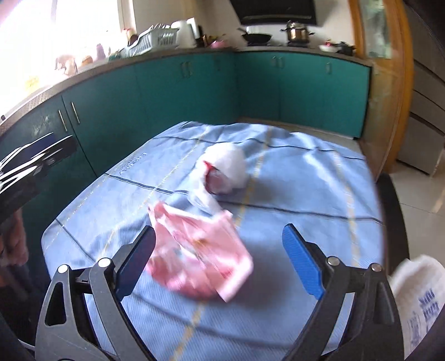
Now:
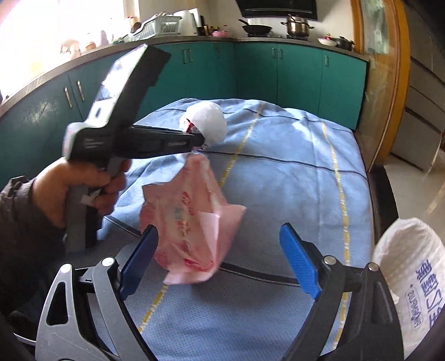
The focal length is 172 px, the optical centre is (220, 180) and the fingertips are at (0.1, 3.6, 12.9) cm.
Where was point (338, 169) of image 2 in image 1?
[354, 217]
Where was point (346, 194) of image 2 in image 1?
[361, 248]
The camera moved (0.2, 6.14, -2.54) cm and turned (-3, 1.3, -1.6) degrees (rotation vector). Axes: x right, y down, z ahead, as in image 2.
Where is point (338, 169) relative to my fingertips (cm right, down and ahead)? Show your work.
In image 1: (354, 217)
Lens distortion: too large to triangulate
Depth by eye ≈ 21.1 cm
Right of the camera ≈ 17.6 cm
Down from the camera ≈ -1.5 cm
Offset = (right, down, depth) - fingertips = (17.6, -1.5, 21.1) - (0.1, 3.6, 12.9) = (17.5, -5.1, 8.2) cm
Between the fingers? no
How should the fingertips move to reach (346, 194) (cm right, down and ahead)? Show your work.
In image 1: (361, 248)
Lens distortion: too large to triangulate
Depth by eye ≈ 17.7 cm
Right of the camera ≈ 16.3 cm
Down from the camera ≈ 1.8 cm
Offset = (right, down, depth) - fingertips = (16.3, 1.8, 17.7) - (0.1, 3.6, 12.9) = (16.2, -1.8, 4.8) cm
Between the fingers? no
